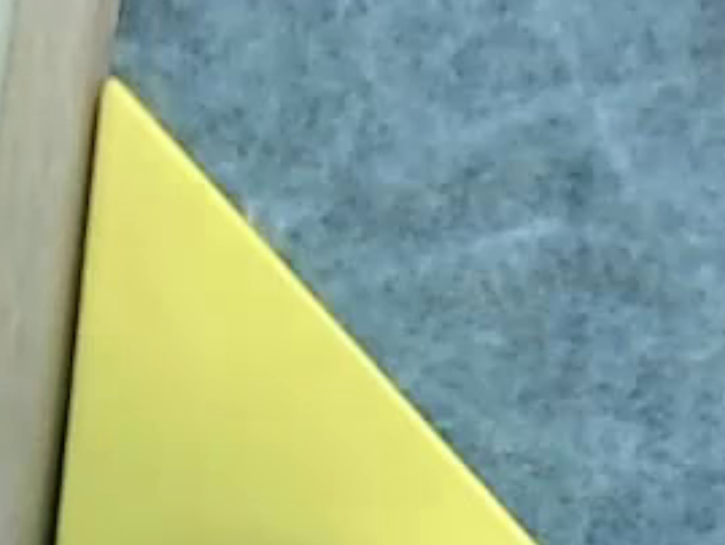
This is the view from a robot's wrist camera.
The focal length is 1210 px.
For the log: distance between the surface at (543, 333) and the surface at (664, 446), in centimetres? 1.9 centimetres.
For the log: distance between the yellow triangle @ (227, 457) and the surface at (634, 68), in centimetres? 6.6 centimetres.
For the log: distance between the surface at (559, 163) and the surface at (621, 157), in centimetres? 0.7 centimetres.
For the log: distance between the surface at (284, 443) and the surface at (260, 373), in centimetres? 0.8 centimetres.
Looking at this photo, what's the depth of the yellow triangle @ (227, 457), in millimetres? 133 millimetres.
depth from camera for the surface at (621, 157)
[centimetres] 14.4 centimetres.
